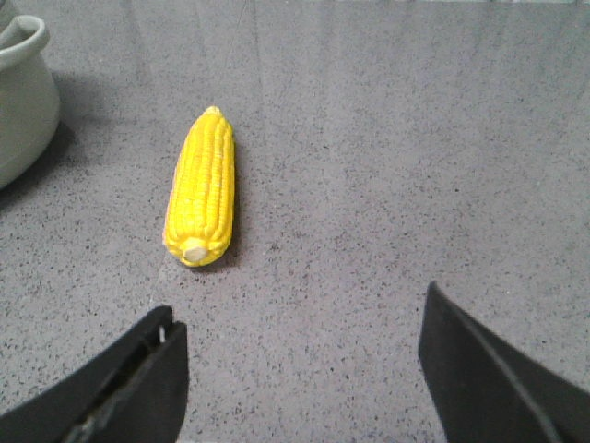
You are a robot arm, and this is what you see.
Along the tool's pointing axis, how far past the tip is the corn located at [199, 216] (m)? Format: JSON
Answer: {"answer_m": 0.19}
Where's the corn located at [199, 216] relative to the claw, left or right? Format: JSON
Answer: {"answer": "left"}
